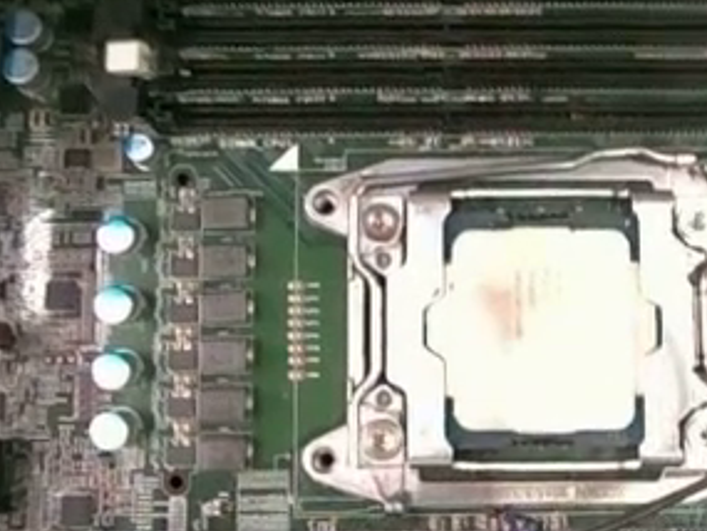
Quick one: depth of pixel (241, 38)?
(A) 6.2 cm (B) 11.7 cm (C) 3.2 cm (D) 22.4 cm
Answer: D
Range to pixel (661, 187)?
(A) 12.3 cm (B) 7.0 cm (C) 21.6 cm (D) 4.0 cm
Answer: C
Find the depth of pixel (261, 88).
(A) 22.5 cm (B) 97.5 cm (C) 46.8 cm (D) 202.9 cm
Answer: A
